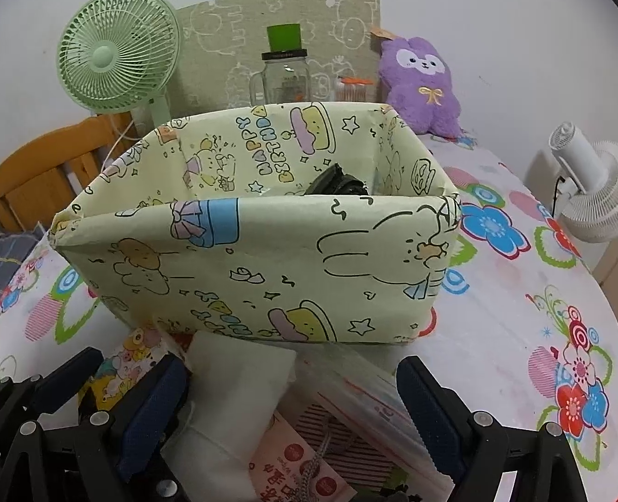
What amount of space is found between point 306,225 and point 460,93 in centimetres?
62.5

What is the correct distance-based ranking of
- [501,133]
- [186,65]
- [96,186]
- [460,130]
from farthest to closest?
[501,133] → [186,65] → [460,130] → [96,186]

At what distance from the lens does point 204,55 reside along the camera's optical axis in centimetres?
45.7

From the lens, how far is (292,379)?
0.384ft

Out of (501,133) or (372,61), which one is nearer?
(372,61)

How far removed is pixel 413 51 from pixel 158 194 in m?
0.485

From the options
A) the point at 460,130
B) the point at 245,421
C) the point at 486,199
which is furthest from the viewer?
the point at 460,130

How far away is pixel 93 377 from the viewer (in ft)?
0.373

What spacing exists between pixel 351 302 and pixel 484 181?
300 mm

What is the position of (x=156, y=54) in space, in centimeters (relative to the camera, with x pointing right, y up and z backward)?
(-20.5, 28.6, -28.7)

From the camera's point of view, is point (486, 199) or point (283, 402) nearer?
point (283, 402)

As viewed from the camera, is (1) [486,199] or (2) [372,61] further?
(2) [372,61]

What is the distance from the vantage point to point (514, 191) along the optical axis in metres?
0.296

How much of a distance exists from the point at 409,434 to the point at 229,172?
0.778ft

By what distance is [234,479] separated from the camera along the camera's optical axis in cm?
7.6

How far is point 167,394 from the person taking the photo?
0.083 m

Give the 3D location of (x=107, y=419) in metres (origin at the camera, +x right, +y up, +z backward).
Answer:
(-0.058, -0.047, -0.056)

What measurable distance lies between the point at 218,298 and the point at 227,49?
554 millimetres

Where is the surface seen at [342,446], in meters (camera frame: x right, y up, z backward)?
(0.018, -0.095, -0.115)

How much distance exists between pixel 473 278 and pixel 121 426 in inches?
8.92

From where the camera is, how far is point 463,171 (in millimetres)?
326

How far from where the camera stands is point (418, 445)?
0.352 feet

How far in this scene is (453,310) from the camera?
0.172 m
